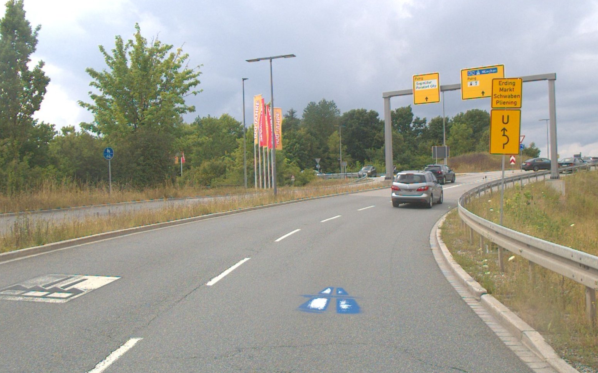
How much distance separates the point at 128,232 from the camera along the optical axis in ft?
50.1

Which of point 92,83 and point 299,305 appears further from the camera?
point 92,83

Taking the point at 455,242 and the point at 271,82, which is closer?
the point at 455,242

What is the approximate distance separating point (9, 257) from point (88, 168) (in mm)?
23883

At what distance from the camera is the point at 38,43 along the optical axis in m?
24.1

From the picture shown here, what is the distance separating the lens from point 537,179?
43.2 m

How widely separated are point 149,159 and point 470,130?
27473 millimetres

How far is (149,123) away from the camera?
3865 centimetres

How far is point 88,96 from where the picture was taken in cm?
4074

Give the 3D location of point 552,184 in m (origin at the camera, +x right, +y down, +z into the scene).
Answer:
(16.43, -0.15, 40.36)

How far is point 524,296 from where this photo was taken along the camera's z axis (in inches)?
300

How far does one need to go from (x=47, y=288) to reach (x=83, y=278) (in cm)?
82

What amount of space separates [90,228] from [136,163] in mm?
22146

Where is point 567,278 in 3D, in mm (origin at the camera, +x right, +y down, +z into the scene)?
(3064, 1002, 7124)

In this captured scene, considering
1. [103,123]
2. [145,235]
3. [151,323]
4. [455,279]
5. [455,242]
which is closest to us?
[151,323]

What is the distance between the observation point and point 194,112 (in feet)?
145

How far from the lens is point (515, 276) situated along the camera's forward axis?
8588 mm

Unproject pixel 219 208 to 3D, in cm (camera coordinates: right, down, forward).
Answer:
(-304, 80, 2376)

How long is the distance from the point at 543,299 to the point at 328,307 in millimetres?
2512

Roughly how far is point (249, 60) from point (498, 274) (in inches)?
919

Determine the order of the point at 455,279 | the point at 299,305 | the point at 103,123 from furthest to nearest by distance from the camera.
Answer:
the point at 103,123, the point at 455,279, the point at 299,305

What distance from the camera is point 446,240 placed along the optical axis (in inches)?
548

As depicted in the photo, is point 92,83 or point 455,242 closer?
point 455,242
